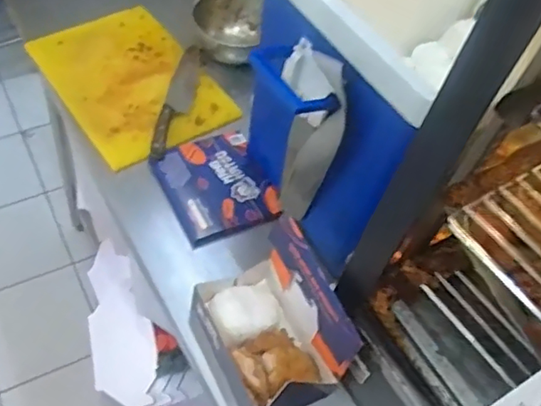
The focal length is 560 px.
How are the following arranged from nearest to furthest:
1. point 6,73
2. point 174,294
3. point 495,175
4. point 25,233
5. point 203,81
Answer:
point 495,175, point 174,294, point 203,81, point 25,233, point 6,73

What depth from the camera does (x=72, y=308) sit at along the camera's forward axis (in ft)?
4.769

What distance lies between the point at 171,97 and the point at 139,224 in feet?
0.782

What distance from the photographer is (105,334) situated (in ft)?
3.605

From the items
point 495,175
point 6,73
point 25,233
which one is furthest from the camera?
point 6,73

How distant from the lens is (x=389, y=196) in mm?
497

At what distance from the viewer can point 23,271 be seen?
149.8cm

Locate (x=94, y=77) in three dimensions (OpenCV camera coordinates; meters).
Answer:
(-0.296, -0.212, 0.919)

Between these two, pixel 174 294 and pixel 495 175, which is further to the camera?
pixel 174 294

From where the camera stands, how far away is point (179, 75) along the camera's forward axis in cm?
95.2

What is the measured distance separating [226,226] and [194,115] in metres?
0.214

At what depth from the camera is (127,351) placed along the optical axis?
3.525ft

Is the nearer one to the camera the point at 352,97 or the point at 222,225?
the point at 352,97

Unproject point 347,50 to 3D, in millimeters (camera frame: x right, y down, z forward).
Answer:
(80, -162, 618)

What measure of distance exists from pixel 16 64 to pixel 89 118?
1202 mm

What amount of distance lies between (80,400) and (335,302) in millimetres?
1003

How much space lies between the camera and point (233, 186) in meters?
0.839

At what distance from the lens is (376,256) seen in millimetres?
538

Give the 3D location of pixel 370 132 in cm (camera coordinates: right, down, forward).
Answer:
(10.2, -7.4, 61.1)

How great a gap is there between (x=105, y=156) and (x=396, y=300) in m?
0.467

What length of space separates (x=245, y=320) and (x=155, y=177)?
0.274 m

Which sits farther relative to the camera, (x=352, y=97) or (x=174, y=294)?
(x=174, y=294)

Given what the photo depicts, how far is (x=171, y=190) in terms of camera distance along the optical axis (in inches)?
32.33
